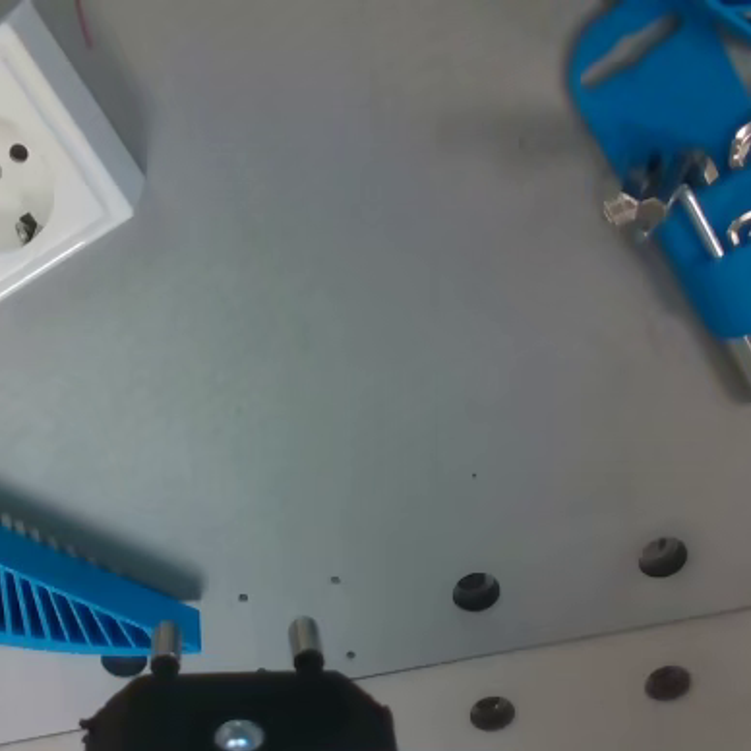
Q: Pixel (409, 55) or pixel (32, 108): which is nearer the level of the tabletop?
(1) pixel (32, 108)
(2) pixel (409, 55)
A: 2
